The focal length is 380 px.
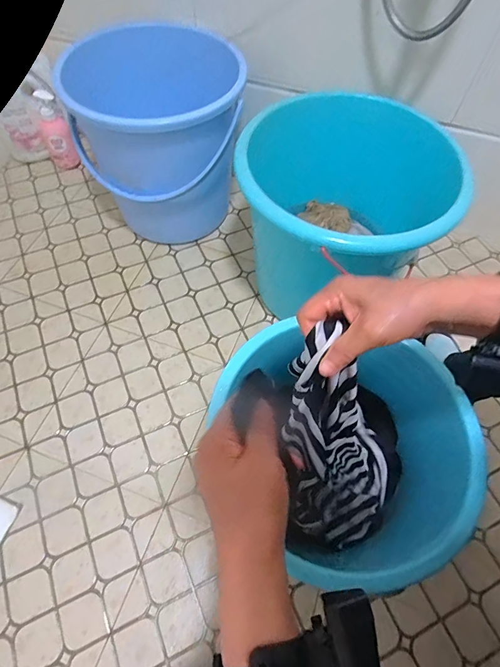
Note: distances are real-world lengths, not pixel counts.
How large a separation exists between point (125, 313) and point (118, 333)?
5.4 centimetres

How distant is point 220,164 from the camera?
36.93 inches

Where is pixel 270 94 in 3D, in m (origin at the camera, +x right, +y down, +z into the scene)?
(0.051, -0.576, 0.913)

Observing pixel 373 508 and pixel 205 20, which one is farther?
pixel 205 20

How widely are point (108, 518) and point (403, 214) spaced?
0.868 meters

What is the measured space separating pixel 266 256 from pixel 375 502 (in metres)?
0.493

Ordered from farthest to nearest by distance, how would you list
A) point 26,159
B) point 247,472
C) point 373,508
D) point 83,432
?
point 26,159, point 83,432, point 373,508, point 247,472

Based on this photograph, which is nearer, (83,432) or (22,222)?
(83,432)

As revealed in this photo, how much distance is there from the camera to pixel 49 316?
897 mm

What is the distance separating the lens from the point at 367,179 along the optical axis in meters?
0.824

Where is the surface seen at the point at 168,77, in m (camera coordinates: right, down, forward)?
(-0.178, -0.557, 0.821)

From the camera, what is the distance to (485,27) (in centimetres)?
66.6

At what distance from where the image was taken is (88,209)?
3.458 ft

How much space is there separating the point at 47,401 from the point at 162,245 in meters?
0.469

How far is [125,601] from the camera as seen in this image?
2.116ft

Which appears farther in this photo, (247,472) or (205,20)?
(205,20)

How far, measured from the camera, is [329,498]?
0.532 metres

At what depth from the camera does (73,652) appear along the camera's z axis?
612 millimetres

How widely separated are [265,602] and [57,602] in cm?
61.8

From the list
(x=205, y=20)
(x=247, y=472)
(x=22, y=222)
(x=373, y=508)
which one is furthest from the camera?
(x=22, y=222)

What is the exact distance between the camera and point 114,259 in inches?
38.60

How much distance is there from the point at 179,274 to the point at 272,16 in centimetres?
59.8

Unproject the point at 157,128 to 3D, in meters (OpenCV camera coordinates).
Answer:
(-0.173, -0.384, 0.708)
